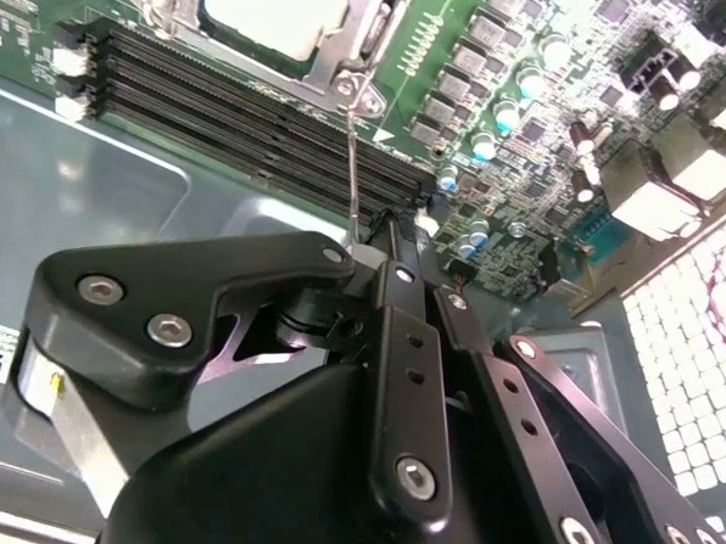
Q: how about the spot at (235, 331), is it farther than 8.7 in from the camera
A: Nope.
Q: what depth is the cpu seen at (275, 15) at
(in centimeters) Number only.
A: 16.0
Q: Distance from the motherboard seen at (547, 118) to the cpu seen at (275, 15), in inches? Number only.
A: 4.1
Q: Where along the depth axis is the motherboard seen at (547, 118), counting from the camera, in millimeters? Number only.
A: 180
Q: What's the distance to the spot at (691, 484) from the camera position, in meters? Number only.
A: 0.136
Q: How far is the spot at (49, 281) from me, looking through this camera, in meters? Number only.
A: 0.070
